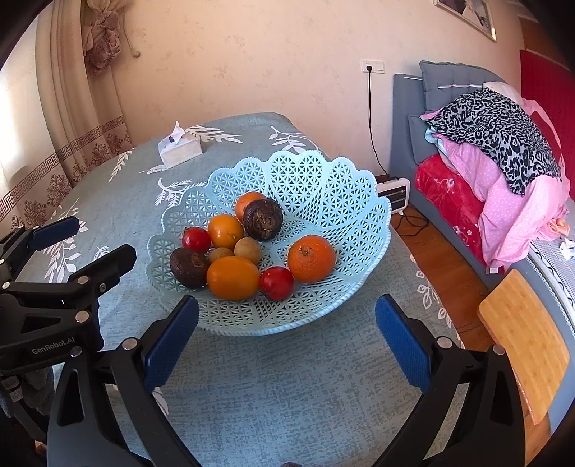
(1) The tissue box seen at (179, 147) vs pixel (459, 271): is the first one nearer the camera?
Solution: yep
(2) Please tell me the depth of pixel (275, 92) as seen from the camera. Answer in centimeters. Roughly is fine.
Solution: 106
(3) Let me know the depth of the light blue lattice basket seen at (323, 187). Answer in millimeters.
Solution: 235
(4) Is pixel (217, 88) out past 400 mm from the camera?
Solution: yep
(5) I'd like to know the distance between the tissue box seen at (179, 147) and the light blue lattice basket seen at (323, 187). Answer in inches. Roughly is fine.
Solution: 14
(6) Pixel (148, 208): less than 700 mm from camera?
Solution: yep
